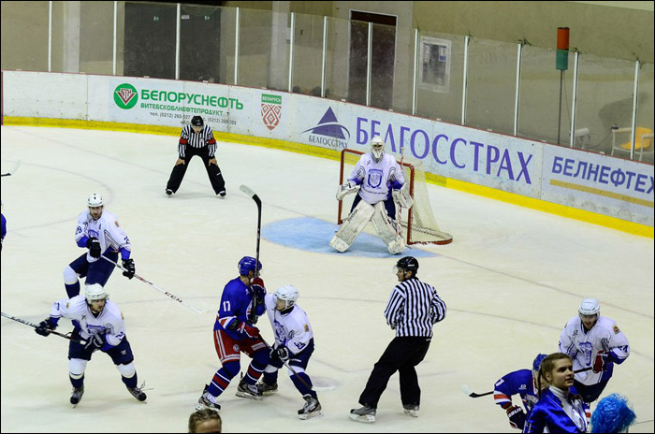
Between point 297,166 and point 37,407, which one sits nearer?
point 37,407

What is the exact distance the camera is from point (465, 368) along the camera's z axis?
18.4m

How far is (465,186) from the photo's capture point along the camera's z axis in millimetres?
32375

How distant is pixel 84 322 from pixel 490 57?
17680 mm

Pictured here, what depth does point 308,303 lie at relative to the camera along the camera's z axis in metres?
21.7

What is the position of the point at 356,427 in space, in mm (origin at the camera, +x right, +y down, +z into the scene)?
(188, 1387, 15609)

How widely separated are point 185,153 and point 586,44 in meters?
7.89

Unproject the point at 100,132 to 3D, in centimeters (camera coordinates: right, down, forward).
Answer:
(-370, -138, 3875)

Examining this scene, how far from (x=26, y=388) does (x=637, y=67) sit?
13305 millimetres

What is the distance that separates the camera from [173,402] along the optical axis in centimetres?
1627

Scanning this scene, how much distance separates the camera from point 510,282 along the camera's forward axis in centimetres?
2361

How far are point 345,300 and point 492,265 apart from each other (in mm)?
3411

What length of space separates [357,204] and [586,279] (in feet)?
10.3

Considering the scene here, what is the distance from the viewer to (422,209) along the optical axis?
89.9 feet

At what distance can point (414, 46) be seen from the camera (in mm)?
34406

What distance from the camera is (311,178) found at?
33.5 meters

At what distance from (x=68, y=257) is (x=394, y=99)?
11.2 metres

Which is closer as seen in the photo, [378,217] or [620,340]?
[620,340]

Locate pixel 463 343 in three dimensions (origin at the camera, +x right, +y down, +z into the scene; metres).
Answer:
(1.13, 1.05, 19.64)

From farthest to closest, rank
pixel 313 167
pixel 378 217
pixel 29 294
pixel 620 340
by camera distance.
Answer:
pixel 313 167, pixel 378 217, pixel 29 294, pixel 620 340

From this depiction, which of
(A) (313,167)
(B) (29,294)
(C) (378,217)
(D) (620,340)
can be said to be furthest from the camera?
(A) (313,167)

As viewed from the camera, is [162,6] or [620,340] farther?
[162,6]

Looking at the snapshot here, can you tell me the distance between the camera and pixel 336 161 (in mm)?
35812
